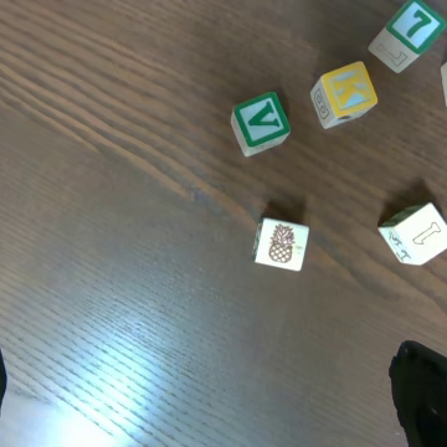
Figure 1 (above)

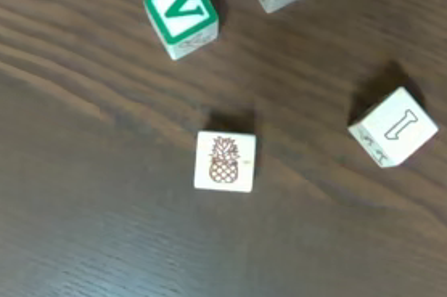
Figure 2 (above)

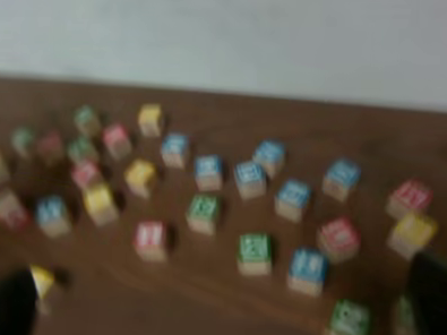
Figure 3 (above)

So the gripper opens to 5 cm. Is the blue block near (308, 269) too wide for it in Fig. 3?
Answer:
no
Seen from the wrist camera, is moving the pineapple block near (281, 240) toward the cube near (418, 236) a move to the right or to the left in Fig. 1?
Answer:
right
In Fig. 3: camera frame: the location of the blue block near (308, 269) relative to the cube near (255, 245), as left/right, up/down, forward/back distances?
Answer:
right 5.0 cm / down 1.8 cm / back 2.8 cm
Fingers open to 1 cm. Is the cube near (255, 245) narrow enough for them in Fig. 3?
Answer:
no
